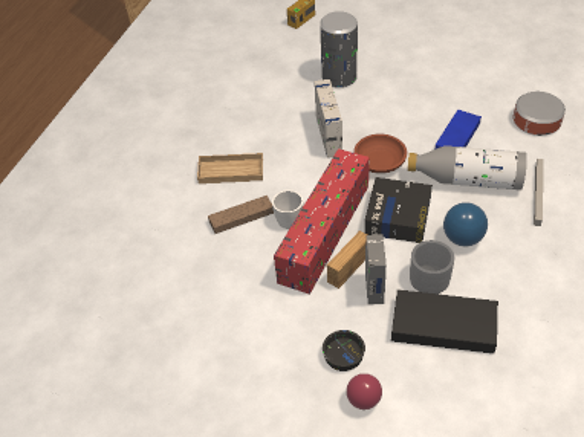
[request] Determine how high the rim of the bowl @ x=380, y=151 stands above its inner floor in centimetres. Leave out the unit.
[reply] 2
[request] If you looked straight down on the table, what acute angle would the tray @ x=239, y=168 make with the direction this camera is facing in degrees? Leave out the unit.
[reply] 87
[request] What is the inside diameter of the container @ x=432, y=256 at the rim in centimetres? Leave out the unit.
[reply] 5
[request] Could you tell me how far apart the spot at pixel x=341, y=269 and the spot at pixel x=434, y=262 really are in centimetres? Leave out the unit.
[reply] 15
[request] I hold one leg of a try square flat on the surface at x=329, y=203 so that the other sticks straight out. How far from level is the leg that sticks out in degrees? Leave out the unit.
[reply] 90
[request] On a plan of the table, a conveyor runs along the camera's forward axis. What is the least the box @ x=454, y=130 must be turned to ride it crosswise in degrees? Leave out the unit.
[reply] 60
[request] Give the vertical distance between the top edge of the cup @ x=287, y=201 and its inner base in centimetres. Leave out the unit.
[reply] 4
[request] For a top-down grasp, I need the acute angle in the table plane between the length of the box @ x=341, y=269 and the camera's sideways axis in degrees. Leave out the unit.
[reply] 51
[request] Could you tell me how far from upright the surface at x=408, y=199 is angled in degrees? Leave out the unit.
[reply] 90
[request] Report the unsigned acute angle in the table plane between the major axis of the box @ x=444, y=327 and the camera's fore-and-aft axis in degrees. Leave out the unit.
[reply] 75
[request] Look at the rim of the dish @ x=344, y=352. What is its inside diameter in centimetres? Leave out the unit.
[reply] 5
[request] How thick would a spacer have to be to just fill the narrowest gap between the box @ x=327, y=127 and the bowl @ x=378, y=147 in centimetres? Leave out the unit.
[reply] 2
